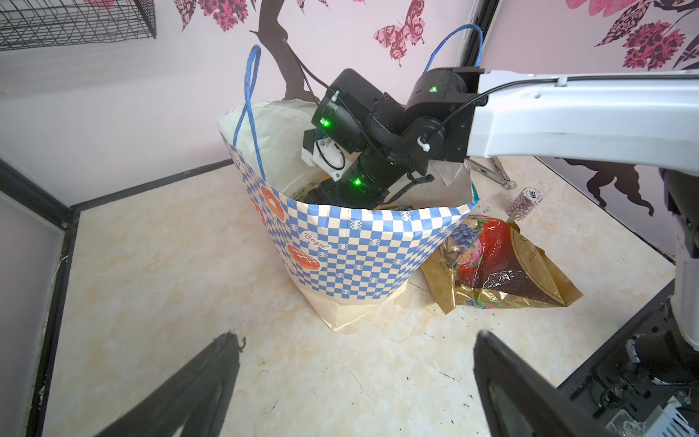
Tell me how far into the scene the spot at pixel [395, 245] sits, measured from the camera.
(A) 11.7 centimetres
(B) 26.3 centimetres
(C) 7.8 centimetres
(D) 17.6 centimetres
B
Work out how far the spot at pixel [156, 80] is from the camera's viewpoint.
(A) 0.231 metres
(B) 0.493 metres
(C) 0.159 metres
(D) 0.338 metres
B
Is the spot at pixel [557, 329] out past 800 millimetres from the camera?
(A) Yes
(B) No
B
